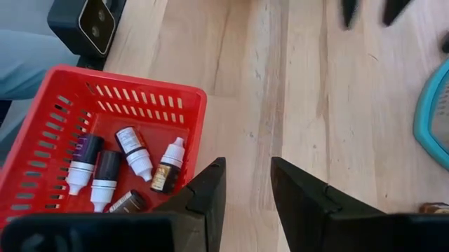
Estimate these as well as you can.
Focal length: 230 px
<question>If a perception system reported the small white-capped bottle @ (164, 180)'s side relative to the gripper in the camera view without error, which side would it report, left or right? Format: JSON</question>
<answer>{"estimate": "left"}</answer>
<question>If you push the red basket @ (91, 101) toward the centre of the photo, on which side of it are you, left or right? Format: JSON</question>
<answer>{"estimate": "left"}</answer>
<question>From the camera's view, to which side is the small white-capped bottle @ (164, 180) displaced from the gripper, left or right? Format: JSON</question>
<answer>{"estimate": "left"}</answer>
